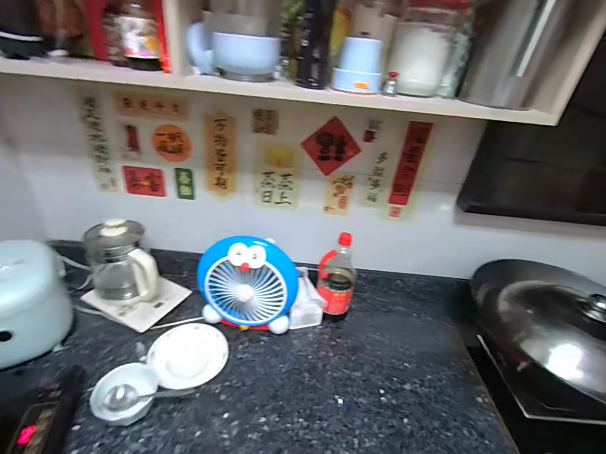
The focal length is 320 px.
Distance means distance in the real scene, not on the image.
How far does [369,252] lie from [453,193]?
10.50 inches

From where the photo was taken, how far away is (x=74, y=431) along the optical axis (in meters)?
0.551

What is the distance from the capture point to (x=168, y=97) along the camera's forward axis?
73.6 centimetres

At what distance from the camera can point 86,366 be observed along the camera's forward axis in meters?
0.669

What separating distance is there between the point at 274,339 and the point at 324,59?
2.054 ft

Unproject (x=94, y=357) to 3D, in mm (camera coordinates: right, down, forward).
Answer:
(-478, 301, 693)

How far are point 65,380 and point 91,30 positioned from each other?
0.692 metres

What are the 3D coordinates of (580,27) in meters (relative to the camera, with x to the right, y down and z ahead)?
(0.413, -0.297, 0.504)

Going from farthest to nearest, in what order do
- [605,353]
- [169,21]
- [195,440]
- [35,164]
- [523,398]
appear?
[35,164]
[523,398]
[605,353]
[195,440]
[169,21]

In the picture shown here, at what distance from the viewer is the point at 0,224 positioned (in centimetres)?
81.9

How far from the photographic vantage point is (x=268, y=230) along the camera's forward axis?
956 mm

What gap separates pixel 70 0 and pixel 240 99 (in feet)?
1.181

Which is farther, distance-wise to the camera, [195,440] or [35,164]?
[35,164]

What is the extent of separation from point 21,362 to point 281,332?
1.825 feet

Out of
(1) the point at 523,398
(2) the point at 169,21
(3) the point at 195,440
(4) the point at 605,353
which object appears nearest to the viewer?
(2) the point at 169,21

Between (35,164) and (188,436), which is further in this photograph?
(35,164)

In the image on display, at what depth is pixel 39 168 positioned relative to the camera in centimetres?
82.5

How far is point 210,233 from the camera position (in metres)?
0.899

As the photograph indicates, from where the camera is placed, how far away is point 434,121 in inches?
29.42

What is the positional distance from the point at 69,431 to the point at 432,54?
3.023 ft

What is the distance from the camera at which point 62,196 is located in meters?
0.898

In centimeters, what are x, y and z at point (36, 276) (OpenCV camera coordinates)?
(-55.3, 10.2, 62.7)

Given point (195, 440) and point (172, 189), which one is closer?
point (195, 440)
